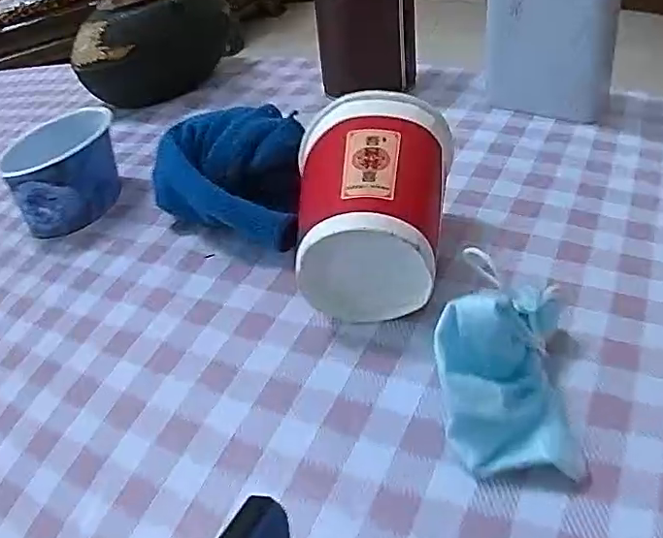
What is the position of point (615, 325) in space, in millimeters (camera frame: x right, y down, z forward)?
(112, 21, 216)

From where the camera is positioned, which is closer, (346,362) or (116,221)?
(346,362)

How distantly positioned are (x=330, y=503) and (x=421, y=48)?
1.88m

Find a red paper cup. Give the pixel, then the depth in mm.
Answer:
(372, 175), 221 mm

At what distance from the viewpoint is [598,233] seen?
26.3 centimetres

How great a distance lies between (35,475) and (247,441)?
9.3cm

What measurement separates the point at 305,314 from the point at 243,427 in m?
0.06

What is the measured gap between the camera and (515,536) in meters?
0.16

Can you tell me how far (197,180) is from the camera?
11.48 inches

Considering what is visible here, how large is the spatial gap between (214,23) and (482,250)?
33.8 centimetres

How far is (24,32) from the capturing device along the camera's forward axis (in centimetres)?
210.6

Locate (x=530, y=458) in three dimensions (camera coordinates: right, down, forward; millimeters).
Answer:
(59, 57, 166)

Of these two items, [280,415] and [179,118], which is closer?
[280,415]

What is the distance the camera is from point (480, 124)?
36.8 centimetres

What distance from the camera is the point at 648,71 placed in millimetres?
1622

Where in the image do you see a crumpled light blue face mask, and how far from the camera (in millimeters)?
(501, 381), 166 millimeters

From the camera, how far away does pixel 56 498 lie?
0.646 ft

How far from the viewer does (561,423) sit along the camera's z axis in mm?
169

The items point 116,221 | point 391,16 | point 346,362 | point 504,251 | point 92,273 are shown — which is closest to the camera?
point 346,362
